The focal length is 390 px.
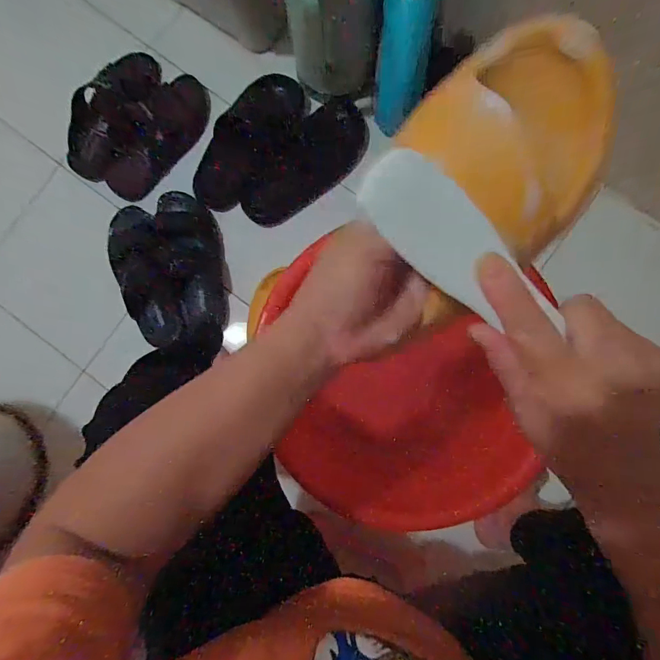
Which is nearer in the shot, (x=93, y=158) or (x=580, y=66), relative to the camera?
(x=580, y=66)

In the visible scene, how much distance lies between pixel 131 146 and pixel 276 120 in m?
0.31

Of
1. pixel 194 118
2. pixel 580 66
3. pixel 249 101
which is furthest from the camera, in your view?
pixel 194 118

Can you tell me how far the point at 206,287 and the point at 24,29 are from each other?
0.79m

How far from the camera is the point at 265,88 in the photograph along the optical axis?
0.79 metres

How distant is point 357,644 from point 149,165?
0.92 metres

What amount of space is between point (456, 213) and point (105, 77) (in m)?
0.92

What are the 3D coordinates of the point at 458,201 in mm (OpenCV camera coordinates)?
(60, -59, 188)

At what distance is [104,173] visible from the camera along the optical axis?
83.9 centimetres

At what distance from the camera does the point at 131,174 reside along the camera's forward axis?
855 millimetres

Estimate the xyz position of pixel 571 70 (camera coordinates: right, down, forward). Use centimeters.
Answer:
(12.0, -12.8, 20.3)

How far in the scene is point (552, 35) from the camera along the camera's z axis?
7.98 inches

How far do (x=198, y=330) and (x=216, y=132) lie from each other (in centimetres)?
39.1

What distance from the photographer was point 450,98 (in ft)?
0.72

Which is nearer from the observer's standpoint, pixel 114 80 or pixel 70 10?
pixel 114 80

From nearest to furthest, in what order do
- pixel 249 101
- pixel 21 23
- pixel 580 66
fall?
pixel 580 66, pixel 249 101, pixel 21 23

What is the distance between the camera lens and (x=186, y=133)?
0.87m

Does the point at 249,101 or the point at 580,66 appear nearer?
the point at 580,66

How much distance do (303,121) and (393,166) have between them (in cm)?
71.4

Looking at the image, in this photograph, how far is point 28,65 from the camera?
998 millimetres

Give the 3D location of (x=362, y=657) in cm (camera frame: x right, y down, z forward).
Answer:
(2.3, 23.8, 26.4)

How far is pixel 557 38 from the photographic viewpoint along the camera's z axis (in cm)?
20.2

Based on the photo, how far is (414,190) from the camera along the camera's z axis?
188mm
